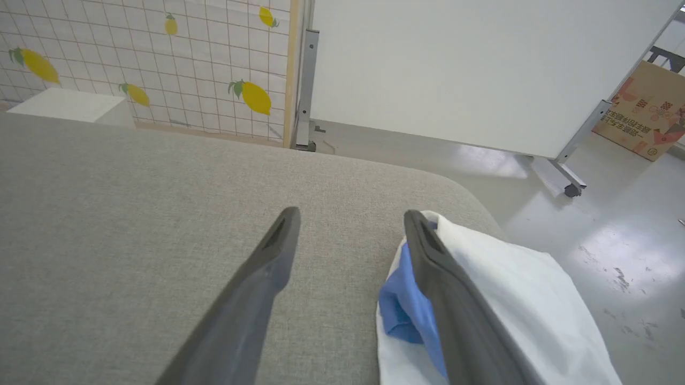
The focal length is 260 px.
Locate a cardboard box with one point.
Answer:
[647,117]

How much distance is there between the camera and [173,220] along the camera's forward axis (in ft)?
0.66

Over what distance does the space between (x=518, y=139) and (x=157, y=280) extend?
1.28m

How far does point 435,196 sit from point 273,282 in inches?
10.91

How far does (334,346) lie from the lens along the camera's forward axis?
0.16m

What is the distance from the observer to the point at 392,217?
26.4 centimetres

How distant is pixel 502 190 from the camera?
39.80 inches

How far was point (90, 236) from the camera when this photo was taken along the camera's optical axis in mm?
176

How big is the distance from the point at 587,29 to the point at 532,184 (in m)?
0.57

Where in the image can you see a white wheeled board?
(455,69)

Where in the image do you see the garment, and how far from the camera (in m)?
(509,299), 0.168 m

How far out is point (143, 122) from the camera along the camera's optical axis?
79.4cm

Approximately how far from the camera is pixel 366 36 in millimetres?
808

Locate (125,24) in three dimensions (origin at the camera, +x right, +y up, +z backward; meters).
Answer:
(-0.537, 0.417, -0.617)

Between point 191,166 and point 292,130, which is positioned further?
point 292,130

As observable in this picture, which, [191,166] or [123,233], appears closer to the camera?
[123,233]

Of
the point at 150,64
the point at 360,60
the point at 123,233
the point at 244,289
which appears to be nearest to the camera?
the point at 244,289

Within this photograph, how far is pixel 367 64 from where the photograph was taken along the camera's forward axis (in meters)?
0.87

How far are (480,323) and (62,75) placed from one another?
1094mm

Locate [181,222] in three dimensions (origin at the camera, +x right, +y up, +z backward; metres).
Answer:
(-0.125, -0.024, -0.201)
